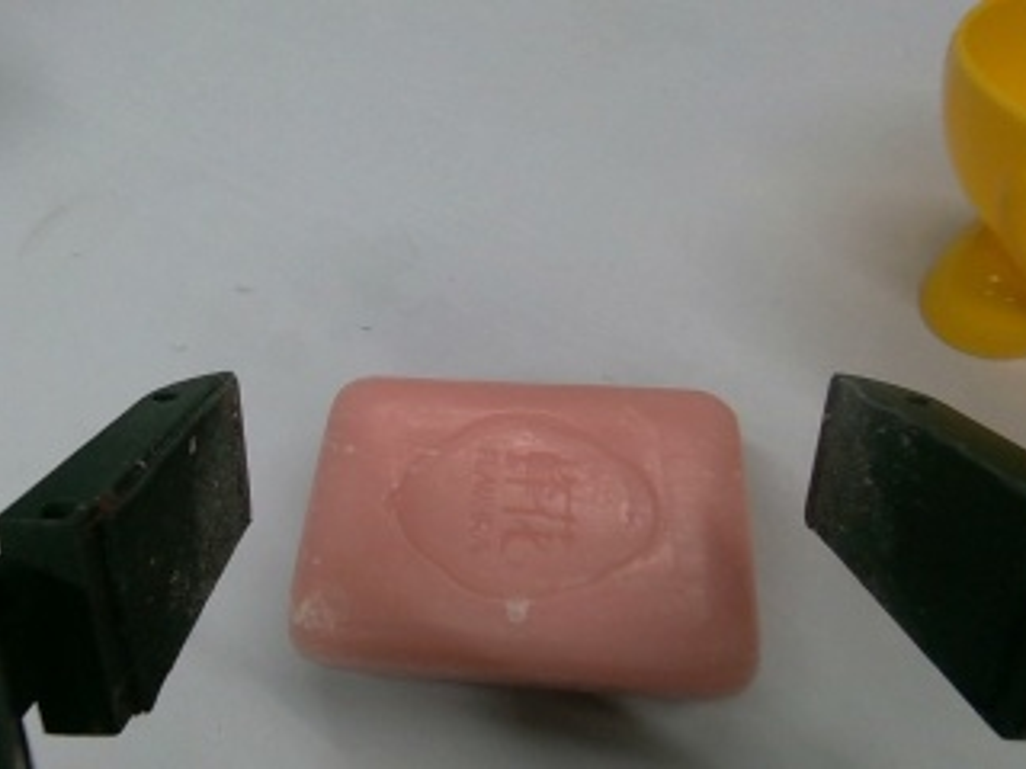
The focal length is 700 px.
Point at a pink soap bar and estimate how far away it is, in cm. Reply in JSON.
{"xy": [524, 552], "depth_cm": 11.4}
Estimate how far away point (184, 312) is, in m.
0.180
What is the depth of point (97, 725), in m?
0.068
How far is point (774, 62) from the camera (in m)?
0.214
